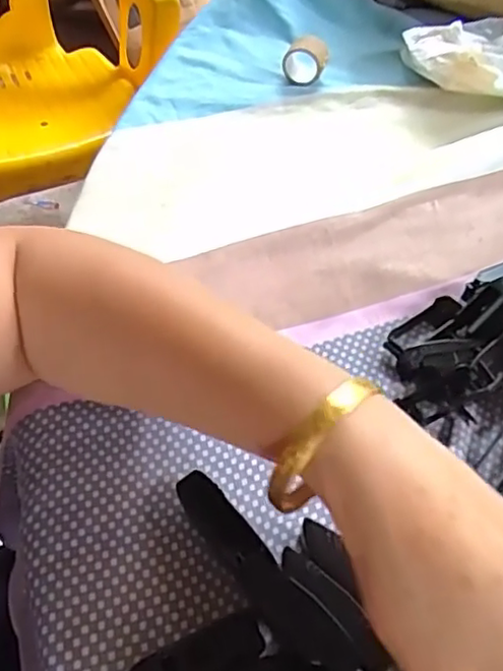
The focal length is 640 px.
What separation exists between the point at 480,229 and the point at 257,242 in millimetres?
153

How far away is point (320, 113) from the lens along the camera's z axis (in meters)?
0.504

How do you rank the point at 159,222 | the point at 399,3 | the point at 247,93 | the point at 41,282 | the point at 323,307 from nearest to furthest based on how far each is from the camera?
the point at 41,282 < the point at 323,307 < the point at 159,222 < the point at 247,93 < the point at 399,3

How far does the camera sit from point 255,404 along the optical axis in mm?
239

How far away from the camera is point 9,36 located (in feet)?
4.161

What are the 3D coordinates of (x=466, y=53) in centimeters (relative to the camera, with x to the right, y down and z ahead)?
(16.8, -22.1, 48.5)

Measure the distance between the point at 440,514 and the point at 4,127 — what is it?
1218 millimetres

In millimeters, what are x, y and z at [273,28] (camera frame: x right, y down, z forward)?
(21, -287, 570)

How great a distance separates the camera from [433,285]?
1.303 ft

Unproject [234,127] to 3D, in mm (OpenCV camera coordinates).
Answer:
(-14, -168, 498)

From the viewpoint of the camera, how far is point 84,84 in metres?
1.226

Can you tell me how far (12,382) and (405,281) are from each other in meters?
0.236

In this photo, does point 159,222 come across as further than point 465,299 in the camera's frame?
Yes

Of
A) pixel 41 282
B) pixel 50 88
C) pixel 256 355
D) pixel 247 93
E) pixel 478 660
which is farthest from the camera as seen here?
pixel 50 88

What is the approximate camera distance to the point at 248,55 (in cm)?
54.7

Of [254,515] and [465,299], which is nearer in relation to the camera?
[254,515]

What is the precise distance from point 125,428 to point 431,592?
0.176 metres

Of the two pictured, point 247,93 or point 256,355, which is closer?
point 256,355

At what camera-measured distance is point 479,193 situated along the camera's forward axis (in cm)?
45.4

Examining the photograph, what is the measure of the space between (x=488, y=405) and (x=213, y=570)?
0.169 metres

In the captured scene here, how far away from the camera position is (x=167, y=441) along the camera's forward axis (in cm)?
32.3

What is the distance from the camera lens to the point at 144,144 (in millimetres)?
476
